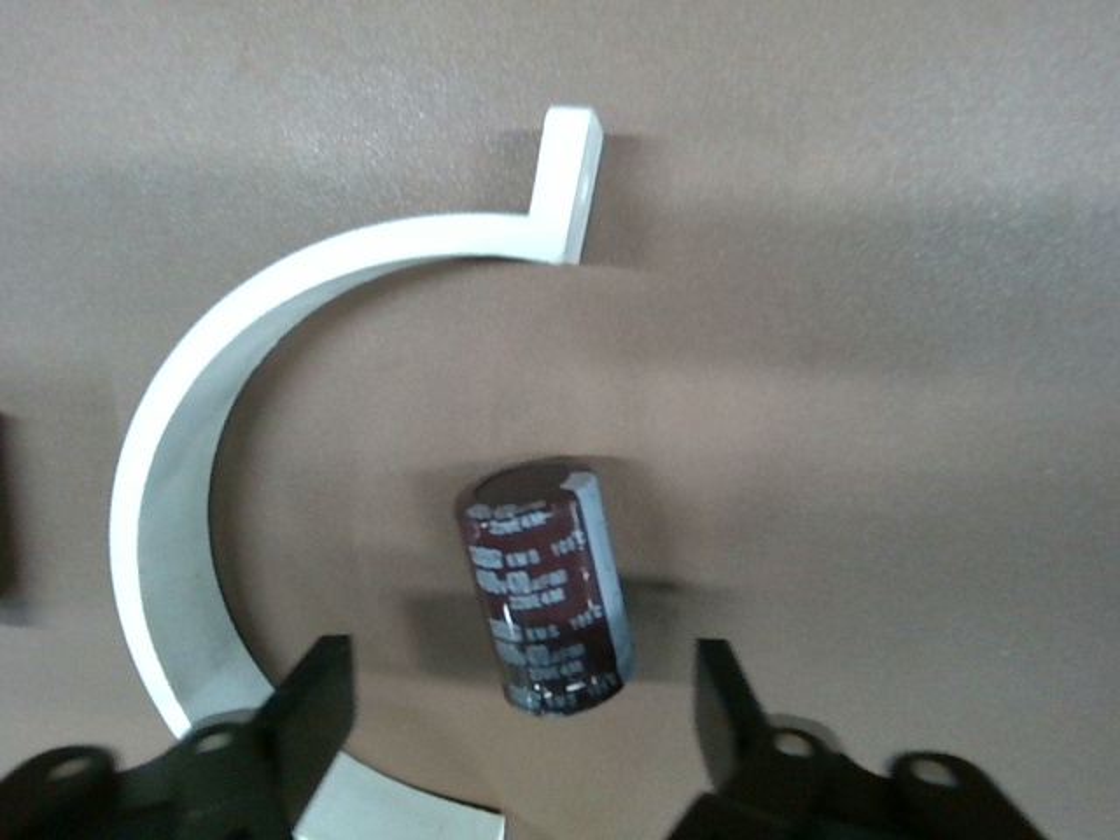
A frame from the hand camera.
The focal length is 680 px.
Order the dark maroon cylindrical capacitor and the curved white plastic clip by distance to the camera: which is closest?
the dark maroon cylindrical capacitor
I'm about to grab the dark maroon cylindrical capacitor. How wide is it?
roughly 1.1 in
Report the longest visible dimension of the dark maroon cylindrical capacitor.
roughly 2.0 in
